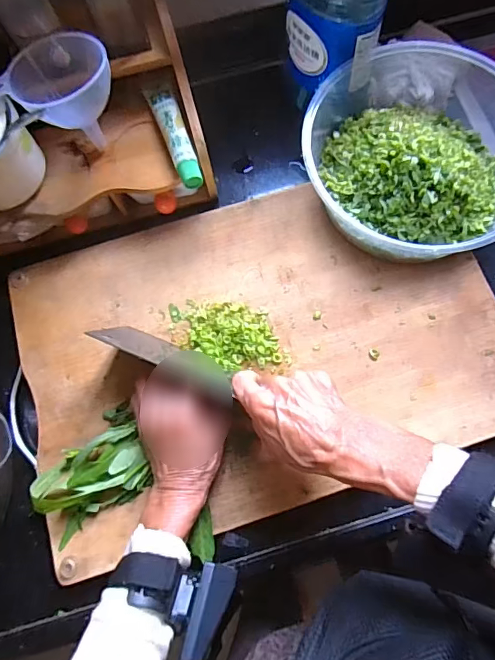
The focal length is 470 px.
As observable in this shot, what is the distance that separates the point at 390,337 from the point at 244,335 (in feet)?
0.502

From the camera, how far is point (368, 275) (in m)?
0.501

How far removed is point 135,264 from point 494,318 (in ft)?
1.286

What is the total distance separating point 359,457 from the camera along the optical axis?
0.322m

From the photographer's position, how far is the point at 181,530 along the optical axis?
0.398m

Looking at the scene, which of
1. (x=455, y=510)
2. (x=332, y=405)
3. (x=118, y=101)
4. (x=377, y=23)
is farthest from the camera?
(x=118, y=101)

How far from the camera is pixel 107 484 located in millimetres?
449

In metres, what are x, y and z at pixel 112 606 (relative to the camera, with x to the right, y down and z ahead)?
(-0.100, 0.206, 0.368)

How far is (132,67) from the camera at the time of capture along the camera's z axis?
466 mm

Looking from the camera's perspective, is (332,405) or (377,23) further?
(377,23)

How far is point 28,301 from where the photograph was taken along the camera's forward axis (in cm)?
52.3

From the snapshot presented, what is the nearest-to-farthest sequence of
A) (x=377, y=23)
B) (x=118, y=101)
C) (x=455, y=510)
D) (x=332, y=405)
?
(x=455, y=510), (x=332, y=405), (x=377, y=23), (x=118, y=101)

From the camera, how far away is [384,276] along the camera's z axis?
0.499 metres

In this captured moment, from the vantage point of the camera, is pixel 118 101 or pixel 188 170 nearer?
pixel 188 170

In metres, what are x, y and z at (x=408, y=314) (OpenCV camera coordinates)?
(0.171, -0.017, 0.486)

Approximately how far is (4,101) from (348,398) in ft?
1.387

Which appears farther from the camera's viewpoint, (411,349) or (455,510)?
(411,349)

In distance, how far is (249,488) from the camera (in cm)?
45.5

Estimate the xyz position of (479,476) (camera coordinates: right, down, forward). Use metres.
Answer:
(0.141, 0.088, 0.280)

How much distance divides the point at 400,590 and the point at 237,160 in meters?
0.485

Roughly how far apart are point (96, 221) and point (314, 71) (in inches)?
11.68

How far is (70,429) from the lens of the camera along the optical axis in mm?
482

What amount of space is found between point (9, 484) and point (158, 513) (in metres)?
0.165
